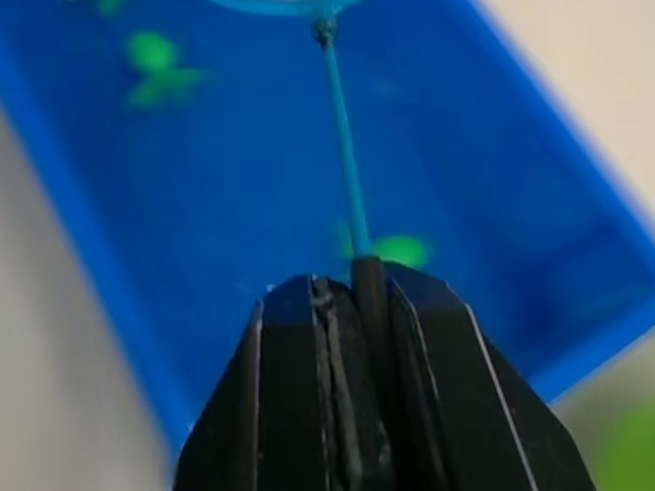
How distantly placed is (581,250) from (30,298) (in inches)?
8.22

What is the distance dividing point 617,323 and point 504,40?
11.9 cm

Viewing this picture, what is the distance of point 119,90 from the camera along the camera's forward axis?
26.9 cm

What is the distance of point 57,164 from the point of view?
0.21 meters

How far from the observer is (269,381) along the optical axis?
0.07 m

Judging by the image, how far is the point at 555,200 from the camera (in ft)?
0.88

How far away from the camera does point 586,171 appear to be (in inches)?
10.09

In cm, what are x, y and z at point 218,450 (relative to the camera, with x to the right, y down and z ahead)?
(-1.0, 1.9, 6.2)

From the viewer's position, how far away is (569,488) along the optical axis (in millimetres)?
60

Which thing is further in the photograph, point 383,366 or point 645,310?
point 645,310

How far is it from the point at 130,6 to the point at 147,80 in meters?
0.04

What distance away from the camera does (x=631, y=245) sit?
9.73 inches

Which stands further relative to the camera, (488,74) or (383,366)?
(488,74)

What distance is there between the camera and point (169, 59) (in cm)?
27.6

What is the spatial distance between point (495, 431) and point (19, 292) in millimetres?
221

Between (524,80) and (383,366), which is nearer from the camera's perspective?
(383,366)

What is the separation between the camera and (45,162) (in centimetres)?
21.3

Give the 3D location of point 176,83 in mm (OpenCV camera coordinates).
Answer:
(-62, -66, 274)

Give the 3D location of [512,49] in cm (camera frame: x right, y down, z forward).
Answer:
(7.4, -7.9, 26.9)
